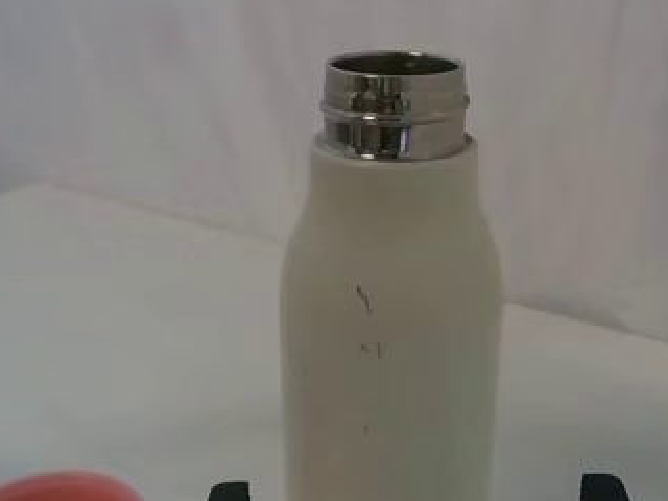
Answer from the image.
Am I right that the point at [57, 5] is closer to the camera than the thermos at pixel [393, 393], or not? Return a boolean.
false
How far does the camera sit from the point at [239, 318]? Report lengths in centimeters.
roughly 57.5 cm
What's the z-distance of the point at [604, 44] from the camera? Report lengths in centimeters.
roughly 47.5 cm
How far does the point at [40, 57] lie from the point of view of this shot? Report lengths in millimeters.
roughly 750 mm
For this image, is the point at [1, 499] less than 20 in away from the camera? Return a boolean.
true
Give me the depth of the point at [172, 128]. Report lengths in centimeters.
roughly 69.3 cm
